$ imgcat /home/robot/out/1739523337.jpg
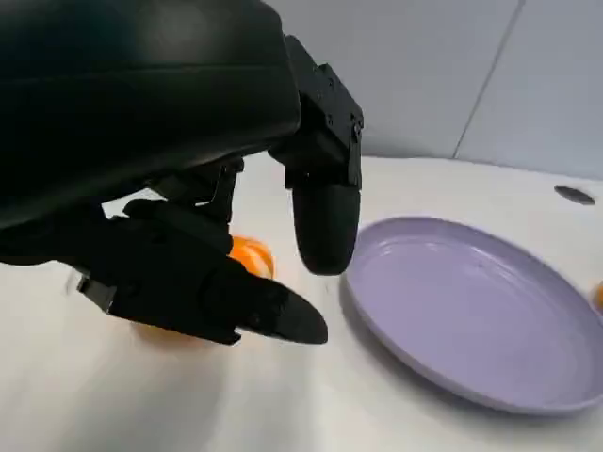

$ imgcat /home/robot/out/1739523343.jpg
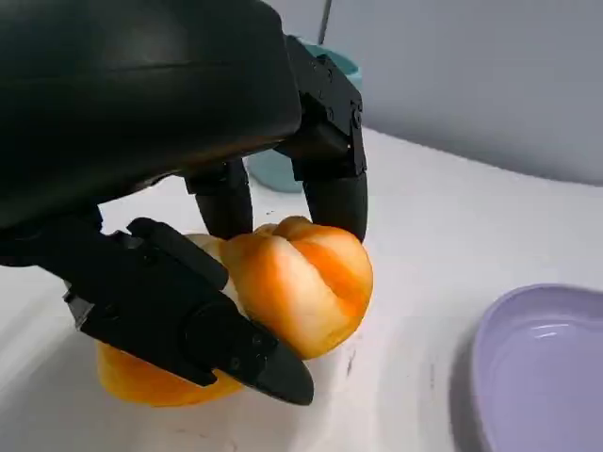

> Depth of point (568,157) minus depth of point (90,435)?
Roughly 10.8 in.
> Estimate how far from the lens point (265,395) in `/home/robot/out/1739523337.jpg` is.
Looks like 8.4 in.
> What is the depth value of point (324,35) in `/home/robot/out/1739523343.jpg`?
Close to 16.2 in.
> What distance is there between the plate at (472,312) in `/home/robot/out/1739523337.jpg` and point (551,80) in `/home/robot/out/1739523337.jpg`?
About 17.0 in apart.
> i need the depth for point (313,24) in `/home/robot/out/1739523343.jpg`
16.0 in from the camera.
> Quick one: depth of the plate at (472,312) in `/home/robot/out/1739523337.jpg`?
Around 11.7 in.
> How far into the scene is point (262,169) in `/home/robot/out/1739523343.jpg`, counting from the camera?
Roughly 11.7 in from the viewpoint.
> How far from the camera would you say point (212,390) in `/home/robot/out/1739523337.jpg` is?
It's roughly 8.3 in from the lens.
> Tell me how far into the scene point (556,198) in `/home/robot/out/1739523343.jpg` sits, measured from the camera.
That's 15.4 in.
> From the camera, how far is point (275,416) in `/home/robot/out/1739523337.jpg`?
It's 8.0 in away.
